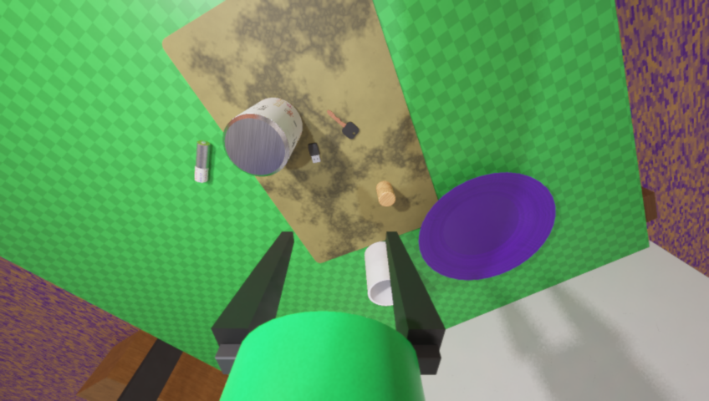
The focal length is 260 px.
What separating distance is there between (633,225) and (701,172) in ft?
4.992

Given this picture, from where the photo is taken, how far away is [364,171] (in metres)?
0.428

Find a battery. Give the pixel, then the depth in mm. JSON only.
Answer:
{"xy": [201, 160], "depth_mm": 396}

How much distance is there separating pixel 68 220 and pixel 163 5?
420 mm

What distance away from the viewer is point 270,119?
0.917 ft

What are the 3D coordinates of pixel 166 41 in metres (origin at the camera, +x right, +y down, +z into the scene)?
(-0.239, -0.203, 0.329)

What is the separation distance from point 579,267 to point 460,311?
0.270m

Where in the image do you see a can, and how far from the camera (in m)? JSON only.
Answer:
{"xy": [262, 137], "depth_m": 0.284}

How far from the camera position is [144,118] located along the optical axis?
1.243 ft

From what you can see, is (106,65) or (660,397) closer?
(106,65)

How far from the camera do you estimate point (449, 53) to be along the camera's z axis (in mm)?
347

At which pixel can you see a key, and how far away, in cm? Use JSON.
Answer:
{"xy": [347, 126], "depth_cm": 38.6}

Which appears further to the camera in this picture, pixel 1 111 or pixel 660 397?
pixel 660 397

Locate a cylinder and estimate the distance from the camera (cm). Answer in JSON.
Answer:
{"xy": [385, 194], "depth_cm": 40.4}

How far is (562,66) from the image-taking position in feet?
1.175

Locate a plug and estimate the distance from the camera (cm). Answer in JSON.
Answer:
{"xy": [314, 152], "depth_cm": 40.0}

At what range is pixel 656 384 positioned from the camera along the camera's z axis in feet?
1.329

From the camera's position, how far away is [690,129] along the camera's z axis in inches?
48.02

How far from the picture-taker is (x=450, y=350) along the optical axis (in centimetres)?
61.9

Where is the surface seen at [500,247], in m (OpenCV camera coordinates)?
(0.290, 0.094, 0.514)

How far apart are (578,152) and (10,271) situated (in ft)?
8.991

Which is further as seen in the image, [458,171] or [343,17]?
[458,171]

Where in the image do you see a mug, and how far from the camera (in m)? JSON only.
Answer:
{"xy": [378, 274], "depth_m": 0.437}
